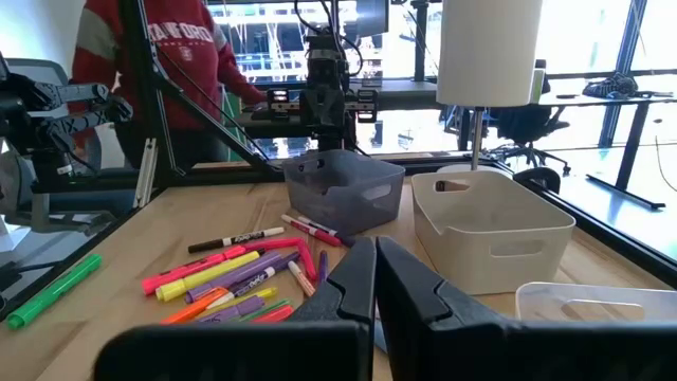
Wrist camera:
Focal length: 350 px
(1) Reading the image from its left edge, does the green marker @ 26,312 come later than the red marker @ 203,264?
Solution: no
(2) If the arm jogs its gripper a bit to the right in the camera image, does that move it away from or toward the orange marker @ 191,311?
Solution: away from
(3) If we keep only the pixel columns to the right of the green marker @ 26,312's center, is the red marker @ 203,264's center kept?
Solution: yes
